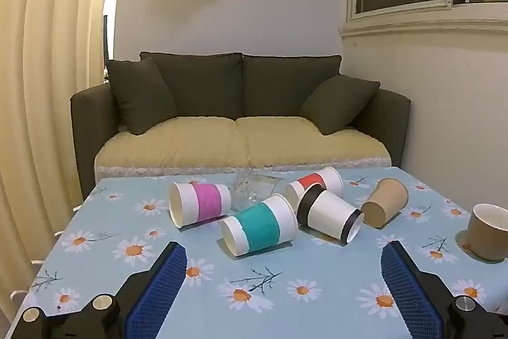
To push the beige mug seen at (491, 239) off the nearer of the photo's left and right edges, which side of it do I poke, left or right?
left
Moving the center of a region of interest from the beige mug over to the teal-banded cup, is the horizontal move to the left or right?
left
